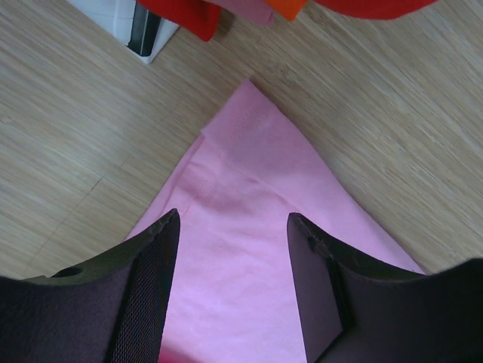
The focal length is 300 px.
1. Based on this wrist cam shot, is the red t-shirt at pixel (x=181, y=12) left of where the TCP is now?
yes
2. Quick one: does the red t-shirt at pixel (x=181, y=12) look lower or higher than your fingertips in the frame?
higher
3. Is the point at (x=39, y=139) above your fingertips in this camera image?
yes
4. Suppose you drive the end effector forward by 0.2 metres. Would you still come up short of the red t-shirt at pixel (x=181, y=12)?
no
